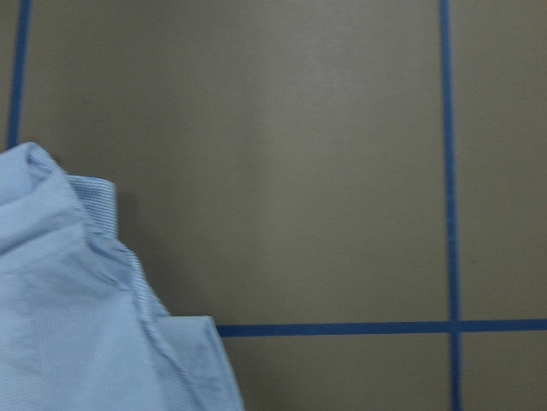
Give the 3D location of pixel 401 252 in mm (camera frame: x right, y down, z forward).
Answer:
(114, 43, 356)

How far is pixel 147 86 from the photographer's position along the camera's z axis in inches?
14.18

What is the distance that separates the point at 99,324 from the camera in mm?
320

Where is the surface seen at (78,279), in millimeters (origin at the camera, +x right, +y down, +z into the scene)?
(-160, 61, 321)

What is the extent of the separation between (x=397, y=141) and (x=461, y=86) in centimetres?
8.5

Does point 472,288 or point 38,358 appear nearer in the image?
point 38,358

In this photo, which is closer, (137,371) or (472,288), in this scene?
(137,371)

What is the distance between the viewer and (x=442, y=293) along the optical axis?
13.93 inches

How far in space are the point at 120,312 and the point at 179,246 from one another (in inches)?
2.78

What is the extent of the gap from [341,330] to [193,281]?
0.135 meters

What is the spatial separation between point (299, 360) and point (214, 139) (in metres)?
0.207

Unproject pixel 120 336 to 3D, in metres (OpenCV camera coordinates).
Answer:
(-0.125, 0.107, 0.320)

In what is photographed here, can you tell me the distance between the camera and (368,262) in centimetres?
35.3

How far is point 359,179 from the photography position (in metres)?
0.362

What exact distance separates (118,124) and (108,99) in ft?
0.081

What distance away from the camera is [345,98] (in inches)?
14.59

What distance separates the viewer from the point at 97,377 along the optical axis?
0.311m

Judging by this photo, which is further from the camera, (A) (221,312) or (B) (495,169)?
(B) (495,169)

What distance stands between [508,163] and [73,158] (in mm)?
399

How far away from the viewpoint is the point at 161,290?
13.35 inches

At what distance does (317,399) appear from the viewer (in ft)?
1.103
